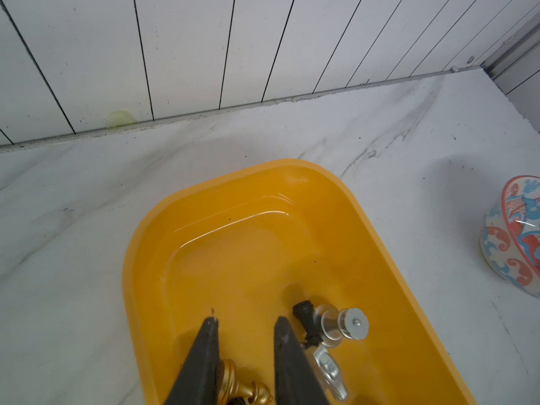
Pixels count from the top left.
* **the red-and-blue patterned bowl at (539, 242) lateral position vs fingertips:** Right by 31.4 cm
* **the red-and-blue patterned bowl ahead of fingertips along the tool axis:** 15.5 cm
